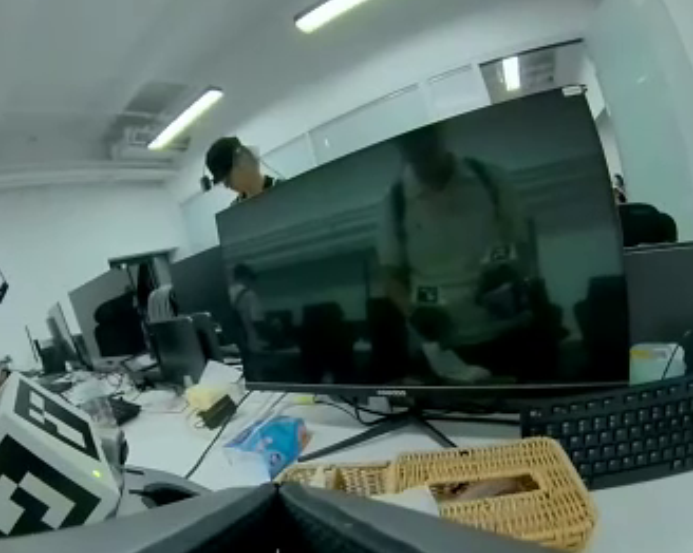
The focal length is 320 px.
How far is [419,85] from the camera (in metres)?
2.64

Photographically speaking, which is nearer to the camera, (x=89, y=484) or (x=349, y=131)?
(x=89, y=484)

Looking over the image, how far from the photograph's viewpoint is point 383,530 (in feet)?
0.20

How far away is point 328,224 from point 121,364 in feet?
3.40

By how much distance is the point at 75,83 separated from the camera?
227.1 cm

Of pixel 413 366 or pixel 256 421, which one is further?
pixel 256 421

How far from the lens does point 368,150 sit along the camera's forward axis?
1.492ft

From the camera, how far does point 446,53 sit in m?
2.48

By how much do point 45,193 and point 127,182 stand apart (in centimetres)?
116.1

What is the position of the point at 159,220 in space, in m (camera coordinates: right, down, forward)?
(-2.690, -0.898, 4.168)

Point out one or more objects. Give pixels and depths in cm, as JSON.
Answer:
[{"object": "box", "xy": [508, 488], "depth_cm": 25.7}]

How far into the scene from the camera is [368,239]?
18.13 inches

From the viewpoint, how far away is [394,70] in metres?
2.69

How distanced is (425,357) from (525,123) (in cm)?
32.3

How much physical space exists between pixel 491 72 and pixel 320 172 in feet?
9.33

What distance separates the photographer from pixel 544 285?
1.197 feet

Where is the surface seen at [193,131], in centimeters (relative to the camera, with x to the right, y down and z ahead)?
(-193.9, -198.4, 379.3)

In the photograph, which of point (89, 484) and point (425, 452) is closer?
point (89, 484)
